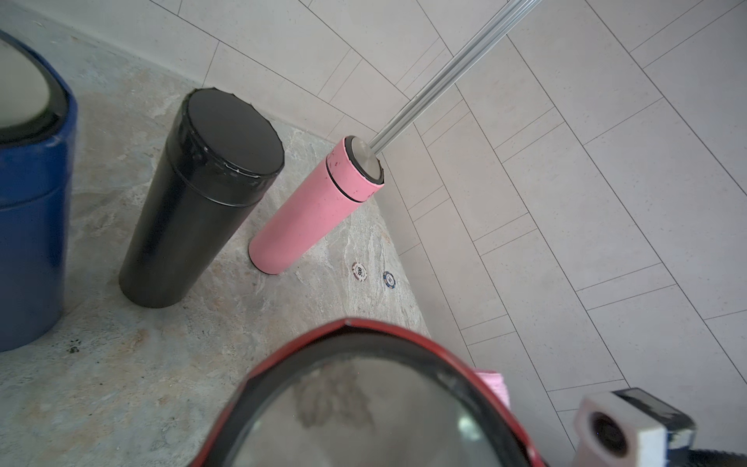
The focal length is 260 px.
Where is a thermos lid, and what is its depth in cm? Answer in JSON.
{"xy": [227, 154], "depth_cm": 14.6}
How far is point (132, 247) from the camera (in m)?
0.22
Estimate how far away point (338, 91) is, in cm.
60.0
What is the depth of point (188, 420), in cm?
25.5
